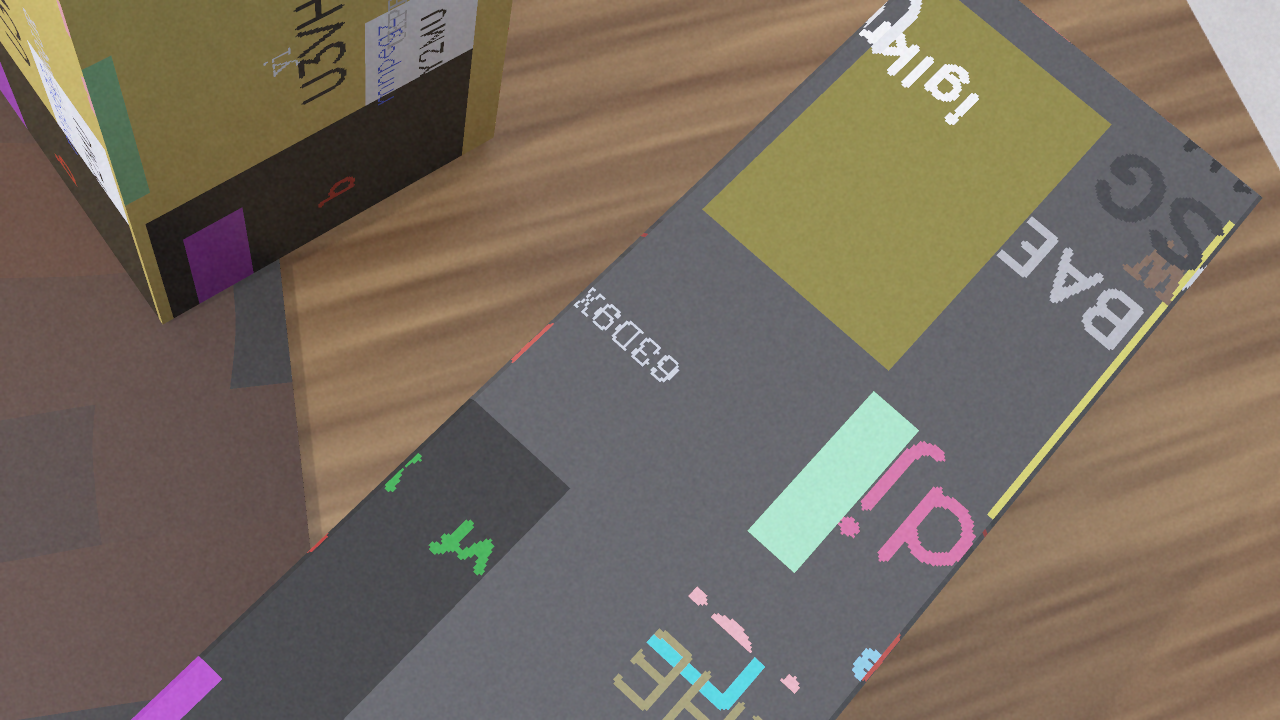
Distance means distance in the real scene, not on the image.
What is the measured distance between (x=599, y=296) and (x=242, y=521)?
0.087 m

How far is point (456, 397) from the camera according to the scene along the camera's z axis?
0.945 feet

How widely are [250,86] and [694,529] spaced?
95 mm

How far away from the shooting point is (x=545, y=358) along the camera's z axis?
0.723 feet

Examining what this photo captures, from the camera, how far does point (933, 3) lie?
0.255m

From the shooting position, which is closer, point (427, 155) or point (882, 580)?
point (882, 580)

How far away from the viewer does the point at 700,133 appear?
1.044ft

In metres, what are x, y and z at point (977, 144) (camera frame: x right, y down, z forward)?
(0.054, -0.035, 0.246)

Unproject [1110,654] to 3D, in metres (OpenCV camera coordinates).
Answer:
(0.089, 0.055, 0.289)

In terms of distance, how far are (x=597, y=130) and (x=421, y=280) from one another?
0.050 m

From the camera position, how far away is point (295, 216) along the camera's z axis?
28.0 centimetres

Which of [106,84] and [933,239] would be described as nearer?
[106,84]

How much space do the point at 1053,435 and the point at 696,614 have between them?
6.2 centimetres

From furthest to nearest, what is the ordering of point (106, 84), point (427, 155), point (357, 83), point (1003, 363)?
point (427, 155) > point (357, 83) > point (1003, 363) > point (106, 84)

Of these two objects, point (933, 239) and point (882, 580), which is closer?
point (882, 580)

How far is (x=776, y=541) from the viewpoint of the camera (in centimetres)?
21.6

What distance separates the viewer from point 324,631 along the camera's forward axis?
201 mm

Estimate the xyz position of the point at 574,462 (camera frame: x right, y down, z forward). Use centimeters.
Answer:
(-0.9, 1.4, 21.5)

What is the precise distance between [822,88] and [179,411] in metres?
0.128

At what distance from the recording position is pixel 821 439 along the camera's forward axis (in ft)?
0.730

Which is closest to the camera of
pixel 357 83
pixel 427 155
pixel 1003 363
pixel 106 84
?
pixel 106 84

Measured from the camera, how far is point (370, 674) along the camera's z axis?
0.200 meters

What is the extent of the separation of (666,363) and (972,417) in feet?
0.152
